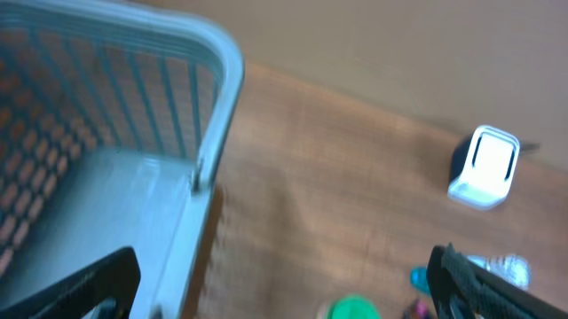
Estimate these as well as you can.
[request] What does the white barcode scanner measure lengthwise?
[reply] 6 inches
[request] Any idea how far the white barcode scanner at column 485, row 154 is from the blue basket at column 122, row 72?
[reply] 24 inches
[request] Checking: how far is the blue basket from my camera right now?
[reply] 13 inches
